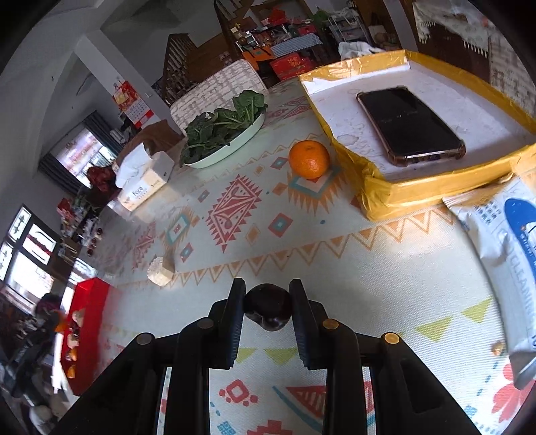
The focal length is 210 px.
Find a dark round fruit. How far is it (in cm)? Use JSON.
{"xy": [268, 306], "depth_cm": 10.5}
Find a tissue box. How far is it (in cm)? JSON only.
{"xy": [144, 180], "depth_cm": 37.8}
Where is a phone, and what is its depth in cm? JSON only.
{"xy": [410, 125], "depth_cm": 13.9}
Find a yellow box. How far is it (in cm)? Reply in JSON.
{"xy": [395, 190], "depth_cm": 9.0}
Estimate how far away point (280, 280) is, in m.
0.142
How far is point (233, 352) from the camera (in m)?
0.070
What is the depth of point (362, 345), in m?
0.067
